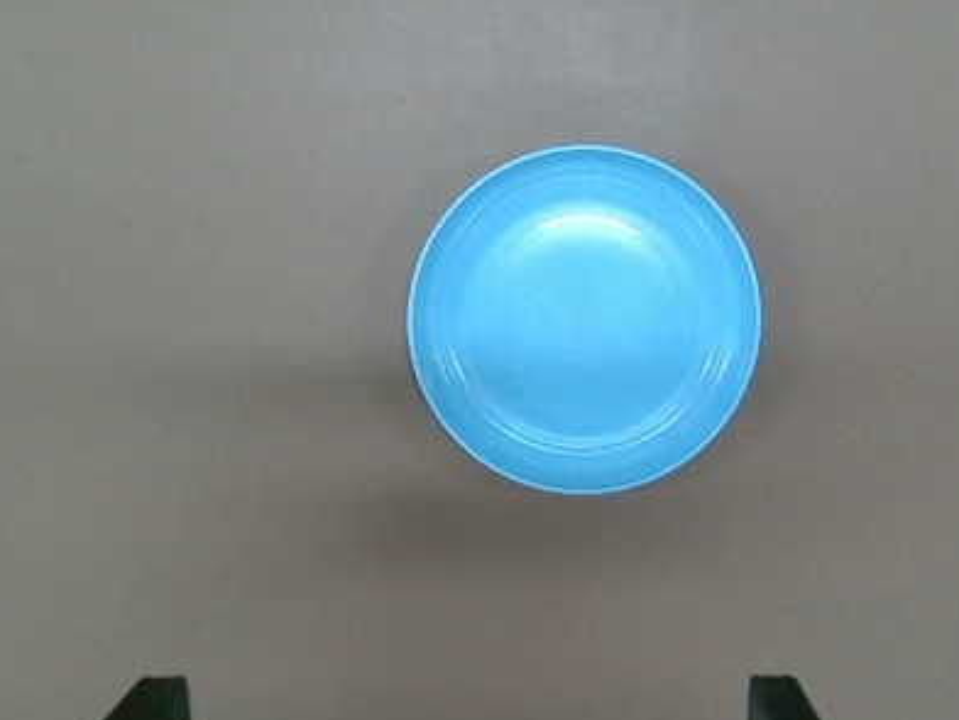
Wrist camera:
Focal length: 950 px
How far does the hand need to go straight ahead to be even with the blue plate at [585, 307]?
39.2 cm
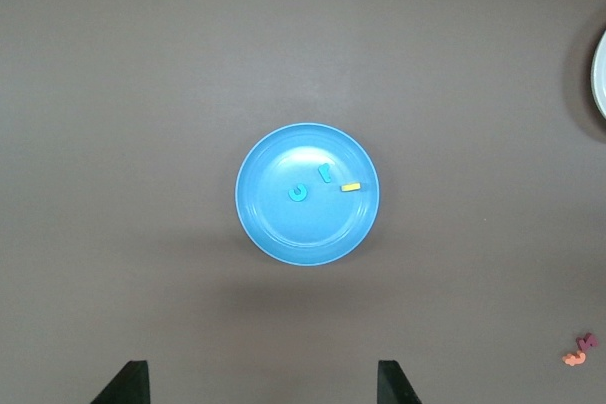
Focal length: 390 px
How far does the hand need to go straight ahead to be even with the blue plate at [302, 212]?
39.9 cm
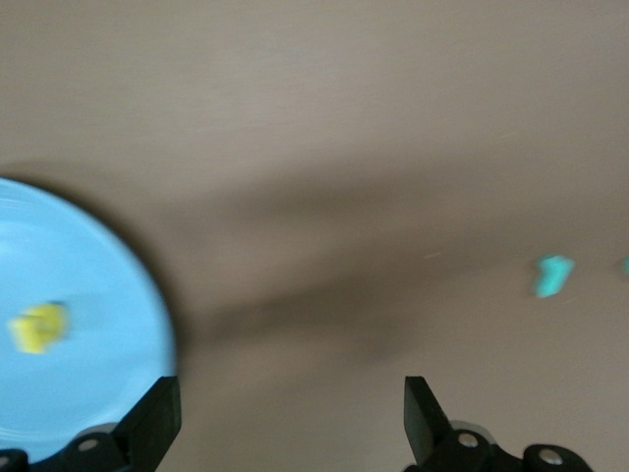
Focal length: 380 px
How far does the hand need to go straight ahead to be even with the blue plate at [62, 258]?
6.6 cm
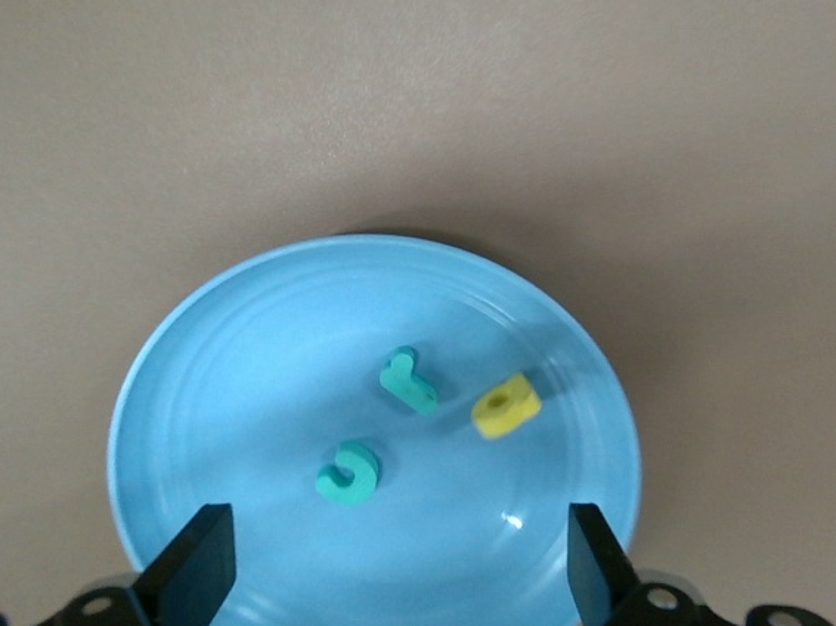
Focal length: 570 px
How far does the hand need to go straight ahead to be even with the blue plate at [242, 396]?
6.1 cm
